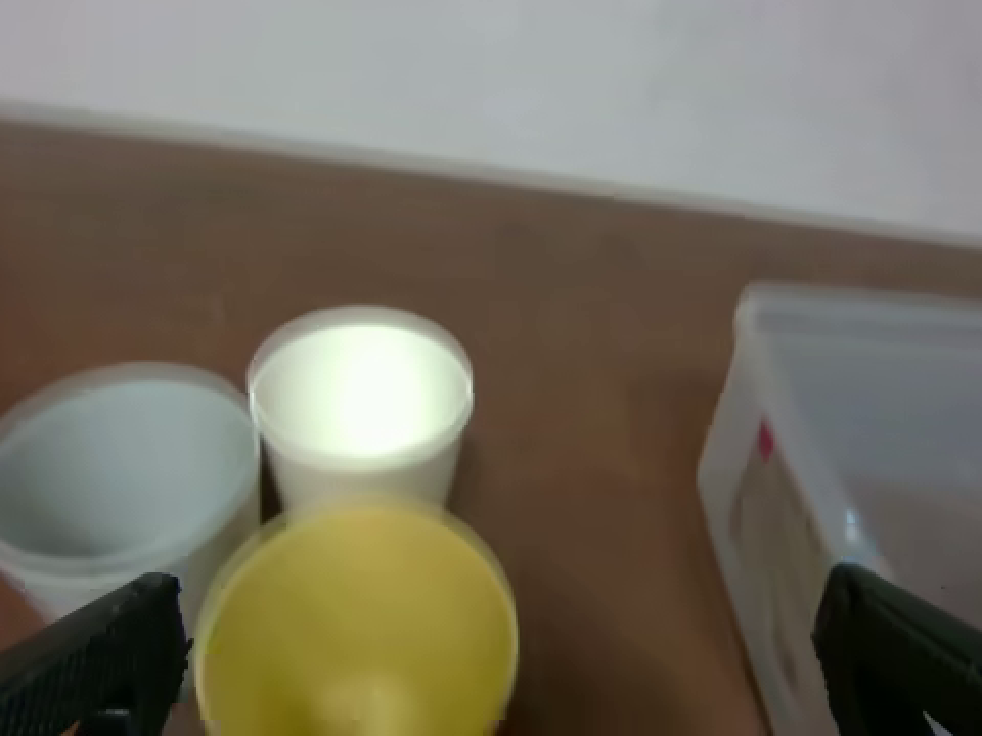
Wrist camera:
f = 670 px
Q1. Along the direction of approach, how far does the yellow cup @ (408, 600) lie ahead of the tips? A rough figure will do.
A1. 8 centimeters.

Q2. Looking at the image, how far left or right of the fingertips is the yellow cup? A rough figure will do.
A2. 2 centimeters left.

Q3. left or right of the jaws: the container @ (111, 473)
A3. Left.

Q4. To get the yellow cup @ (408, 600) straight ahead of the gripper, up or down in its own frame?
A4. Down.

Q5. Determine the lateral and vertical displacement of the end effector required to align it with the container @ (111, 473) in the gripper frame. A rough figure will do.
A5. 13 centimeters left, 6 centimeters down.

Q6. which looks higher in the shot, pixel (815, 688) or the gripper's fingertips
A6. The gripper's fingertips.

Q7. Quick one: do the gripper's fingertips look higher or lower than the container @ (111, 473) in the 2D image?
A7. Lower.

